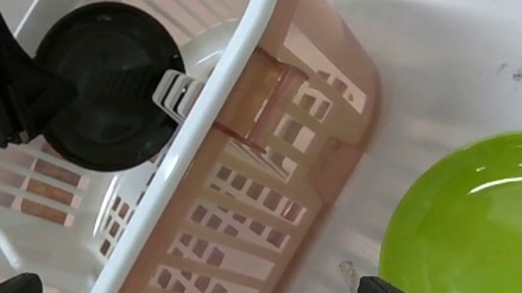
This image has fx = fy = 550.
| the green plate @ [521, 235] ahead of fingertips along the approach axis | 11 centimetres. |
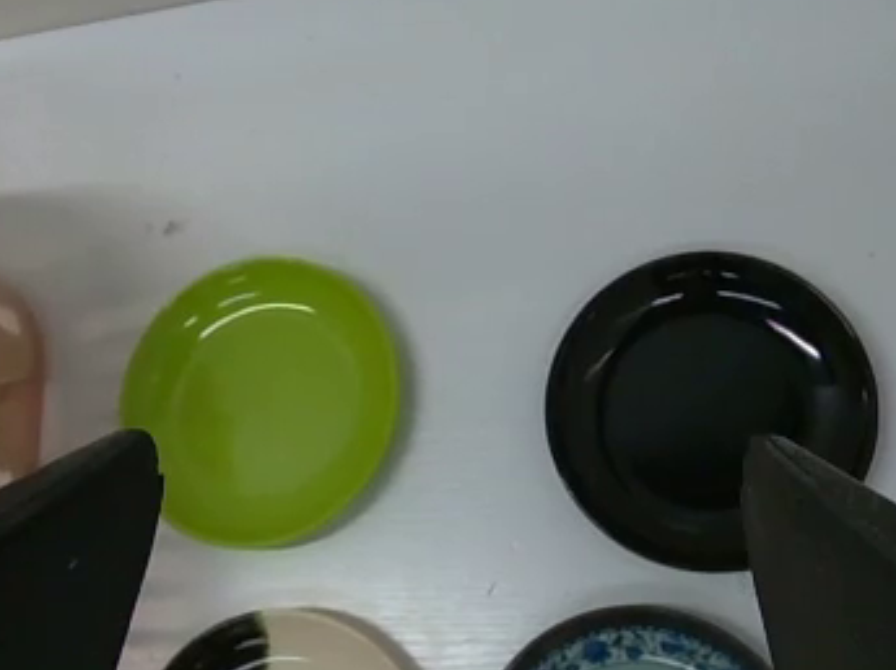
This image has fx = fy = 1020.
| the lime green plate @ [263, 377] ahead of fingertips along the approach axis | 24 centimetres. |
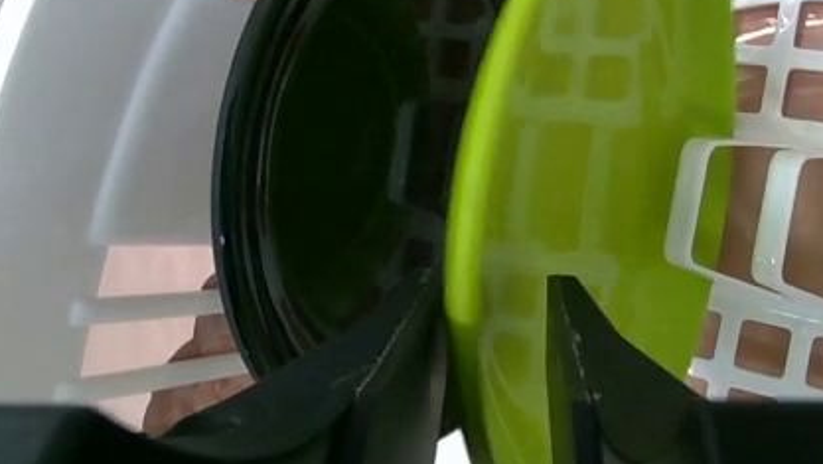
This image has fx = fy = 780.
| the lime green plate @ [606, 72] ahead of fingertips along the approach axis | 5 centimetres. |
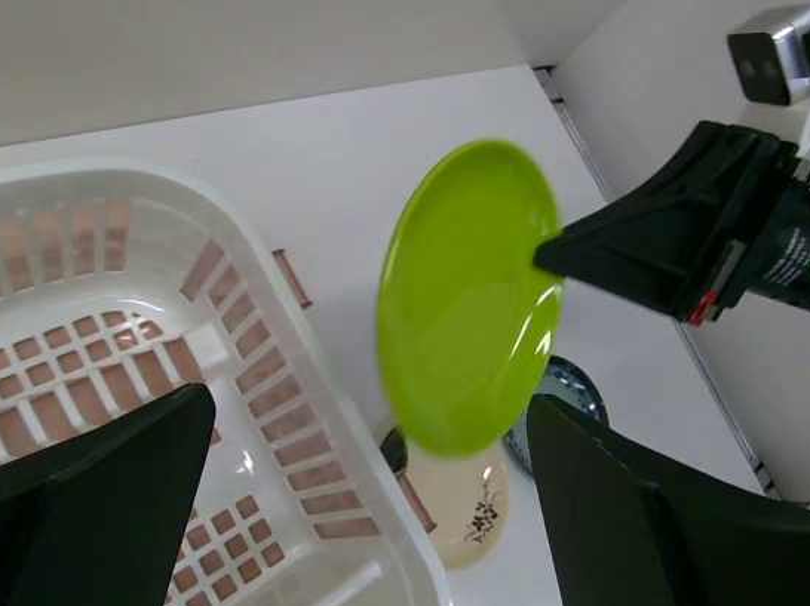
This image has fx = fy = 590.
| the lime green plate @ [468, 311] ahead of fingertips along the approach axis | 11 centimetres. |
